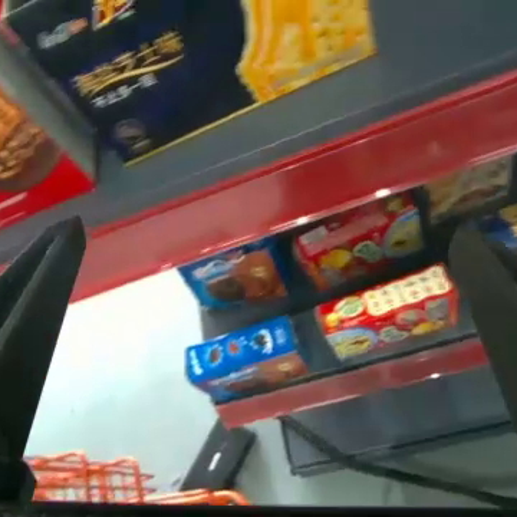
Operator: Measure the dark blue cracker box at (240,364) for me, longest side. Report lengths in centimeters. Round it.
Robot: 13 centimeters.
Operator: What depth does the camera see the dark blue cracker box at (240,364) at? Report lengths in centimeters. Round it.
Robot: 55 centimeters.
